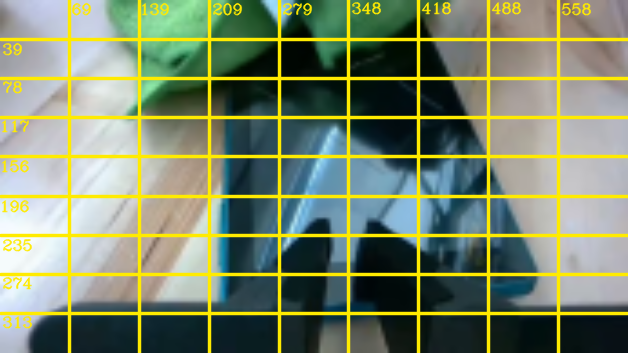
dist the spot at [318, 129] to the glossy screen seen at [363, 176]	2.7 cm.
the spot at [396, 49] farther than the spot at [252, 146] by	2.9 cm.
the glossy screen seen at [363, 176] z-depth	11.9 cm.
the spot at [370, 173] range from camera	12.0 cm.
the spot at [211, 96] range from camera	14.1 cm.
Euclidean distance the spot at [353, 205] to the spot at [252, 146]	4.5 cm.
